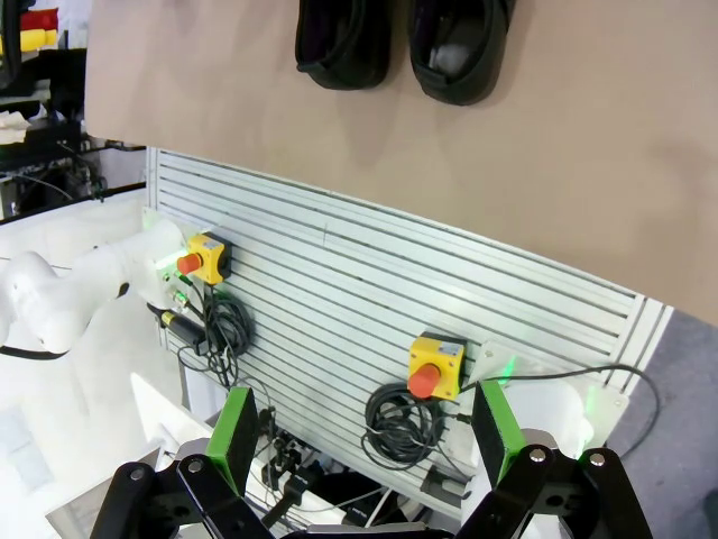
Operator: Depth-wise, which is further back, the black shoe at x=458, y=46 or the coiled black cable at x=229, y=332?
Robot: the coiled black cable
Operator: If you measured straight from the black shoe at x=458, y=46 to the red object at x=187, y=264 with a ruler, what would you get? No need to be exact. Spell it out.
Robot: sixty-one centimetres
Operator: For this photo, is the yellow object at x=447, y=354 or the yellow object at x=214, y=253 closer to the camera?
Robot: the yellow object at x=447, y=354
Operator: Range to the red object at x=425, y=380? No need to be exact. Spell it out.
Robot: fifty-four centimetres
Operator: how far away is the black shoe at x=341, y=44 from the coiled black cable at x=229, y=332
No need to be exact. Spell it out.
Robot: sixty-eight centimetres
